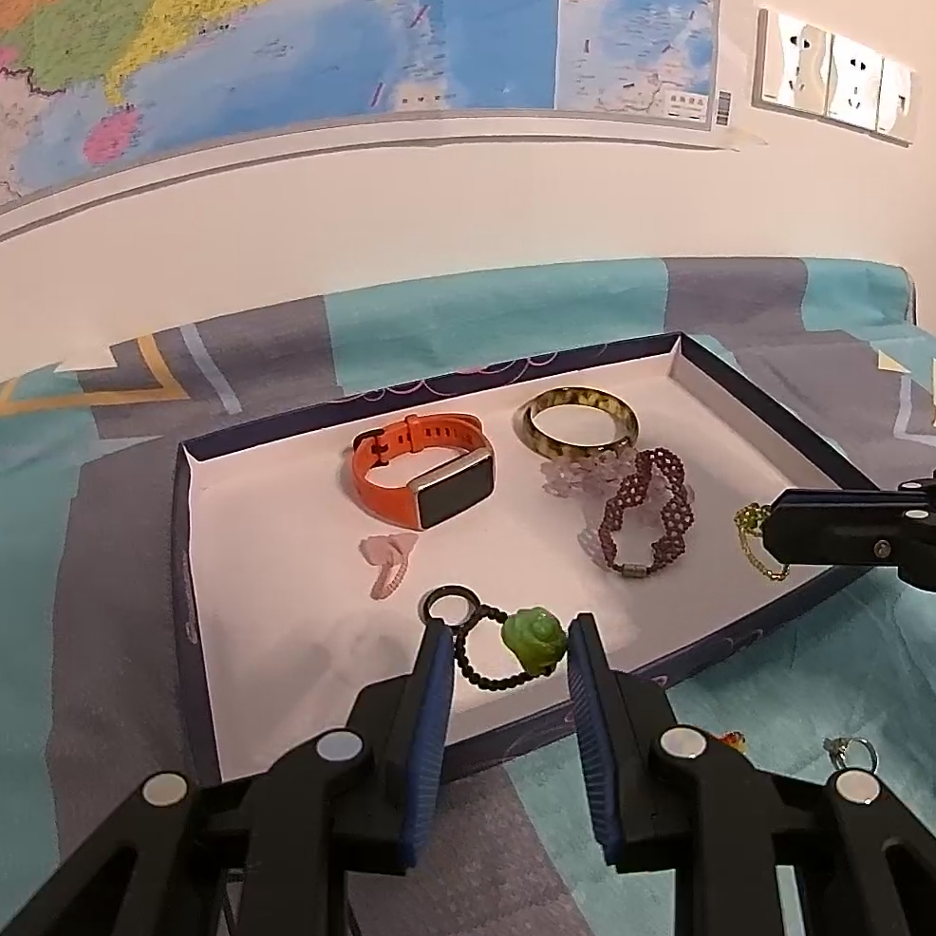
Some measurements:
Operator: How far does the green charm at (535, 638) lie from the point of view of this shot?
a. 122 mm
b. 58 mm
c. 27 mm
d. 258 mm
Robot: a.
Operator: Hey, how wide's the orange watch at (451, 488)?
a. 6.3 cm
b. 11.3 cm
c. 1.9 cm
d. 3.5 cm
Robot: a.
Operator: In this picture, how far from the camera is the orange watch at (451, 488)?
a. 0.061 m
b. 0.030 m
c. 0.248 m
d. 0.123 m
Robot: c.
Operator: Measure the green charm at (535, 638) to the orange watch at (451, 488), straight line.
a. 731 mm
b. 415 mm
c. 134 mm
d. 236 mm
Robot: c.
